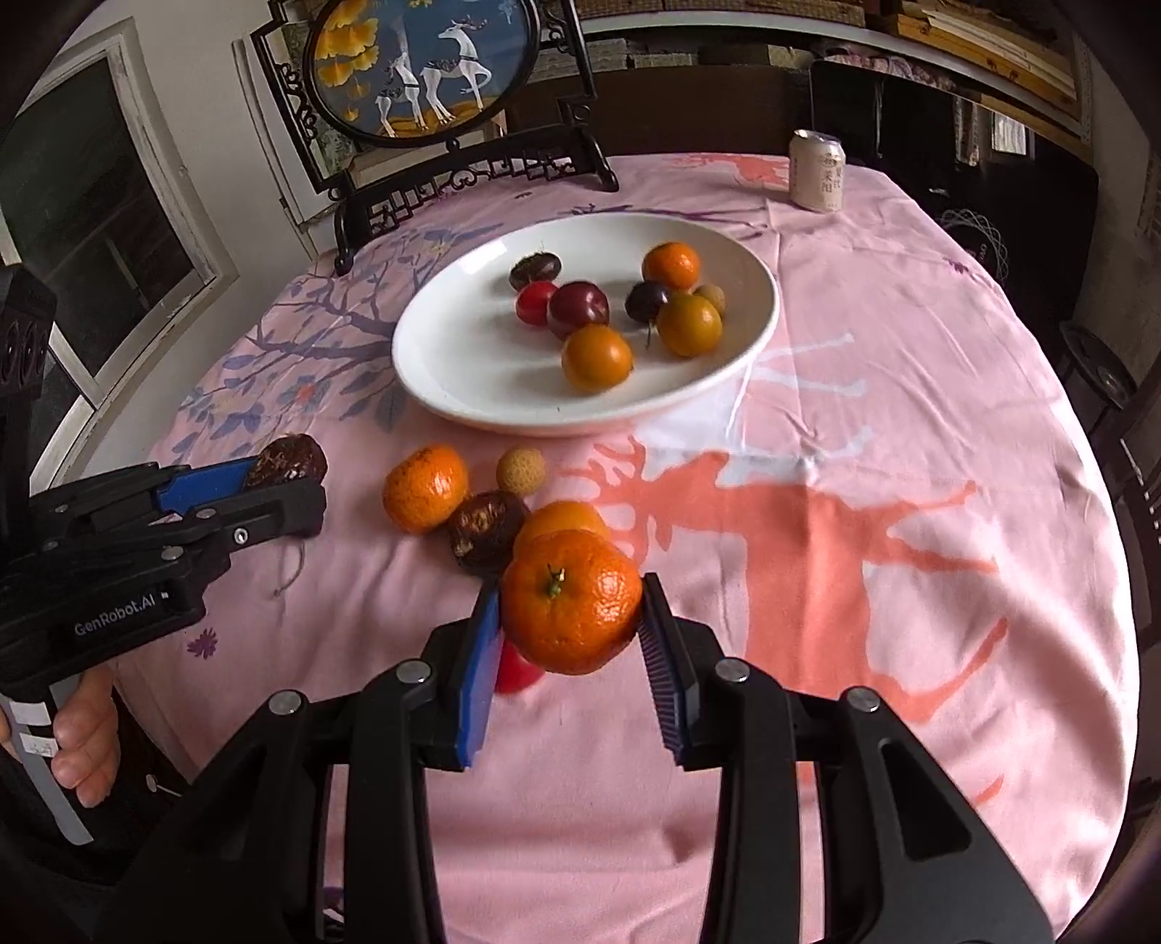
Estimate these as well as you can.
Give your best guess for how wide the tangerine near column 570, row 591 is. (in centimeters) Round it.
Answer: I'd put it at 3 cm.
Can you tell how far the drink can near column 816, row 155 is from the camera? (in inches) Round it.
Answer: 13 in, roughly.
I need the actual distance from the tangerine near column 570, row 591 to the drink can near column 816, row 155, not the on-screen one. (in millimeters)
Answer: I'd say 497 mm.
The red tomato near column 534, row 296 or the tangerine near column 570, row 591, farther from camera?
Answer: The farther one is the red tomato.
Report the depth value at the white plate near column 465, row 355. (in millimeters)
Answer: That's 293 mm.
